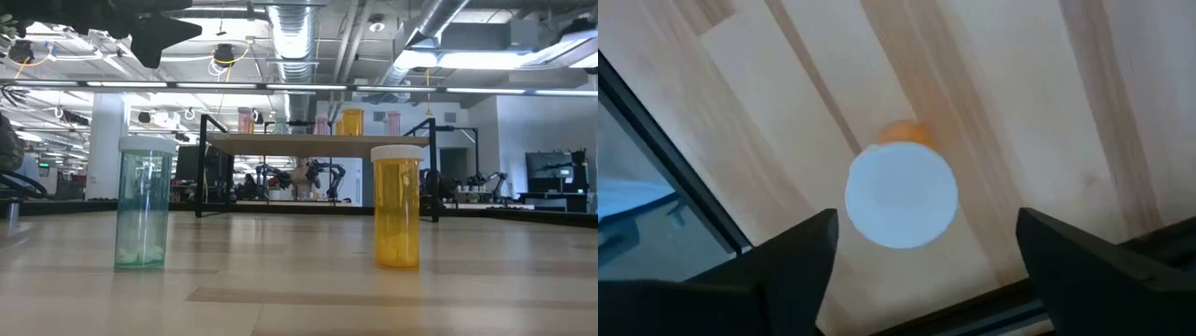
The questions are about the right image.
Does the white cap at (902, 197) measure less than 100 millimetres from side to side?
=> yes
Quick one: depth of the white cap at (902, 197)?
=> The camera is 11.7 centimetres from the white cap at (902, 197).
